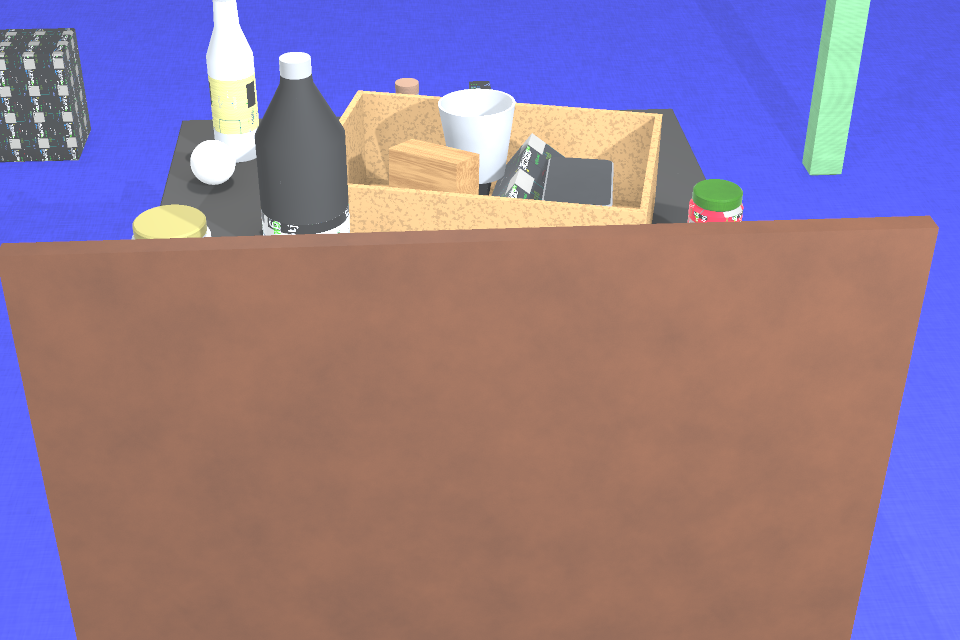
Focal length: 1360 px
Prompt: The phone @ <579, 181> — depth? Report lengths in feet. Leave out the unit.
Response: 5.1

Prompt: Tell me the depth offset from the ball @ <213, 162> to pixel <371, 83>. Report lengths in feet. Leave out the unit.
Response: 7.3

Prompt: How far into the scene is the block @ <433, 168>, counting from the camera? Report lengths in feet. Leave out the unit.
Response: 5.1

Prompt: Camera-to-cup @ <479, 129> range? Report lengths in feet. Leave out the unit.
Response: 5.2

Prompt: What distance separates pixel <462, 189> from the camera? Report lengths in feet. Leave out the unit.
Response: 5.1

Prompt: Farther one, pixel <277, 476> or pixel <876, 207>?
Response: pixel <876, 207>

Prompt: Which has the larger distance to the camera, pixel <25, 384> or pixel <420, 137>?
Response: pixel <420, 137>

